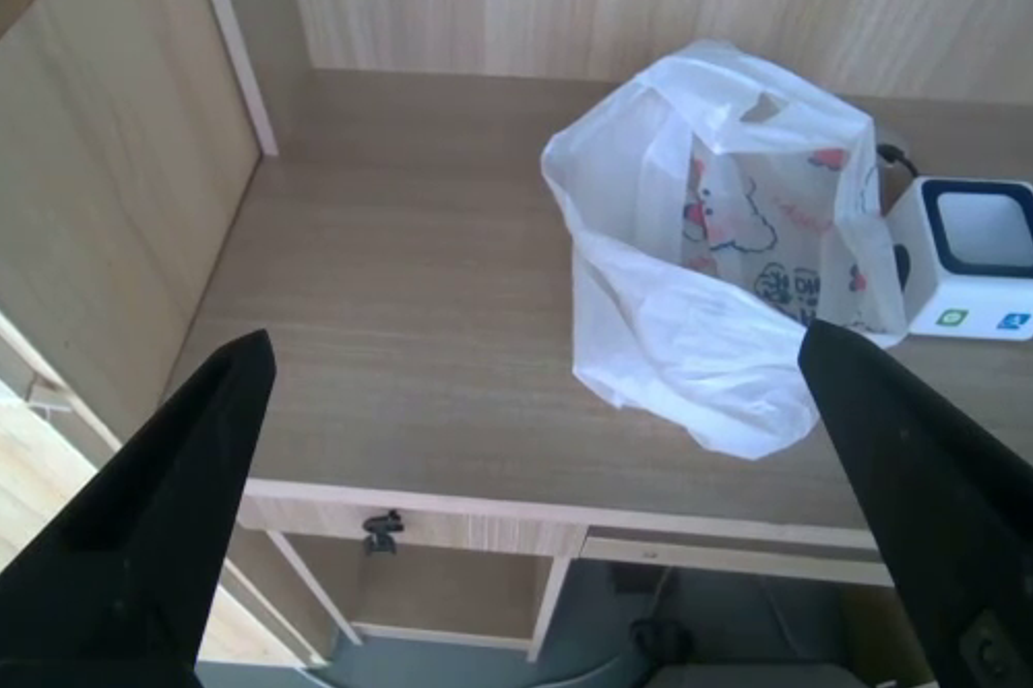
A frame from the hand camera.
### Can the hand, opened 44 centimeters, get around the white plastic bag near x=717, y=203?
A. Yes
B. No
A

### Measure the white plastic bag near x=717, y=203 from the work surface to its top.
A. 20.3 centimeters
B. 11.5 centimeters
B

